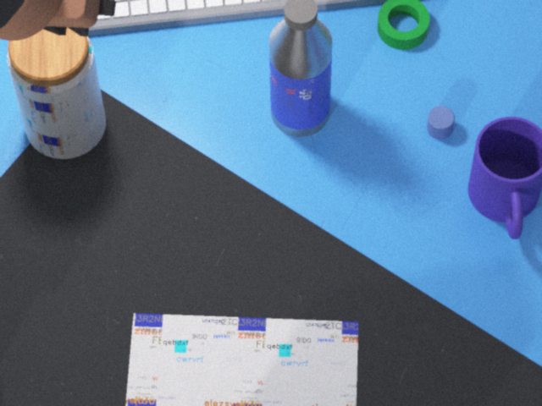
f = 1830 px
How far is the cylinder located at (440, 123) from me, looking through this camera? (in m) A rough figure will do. 1.8
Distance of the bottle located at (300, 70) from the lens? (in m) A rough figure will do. 1.7
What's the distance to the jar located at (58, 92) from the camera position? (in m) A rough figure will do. 1.7
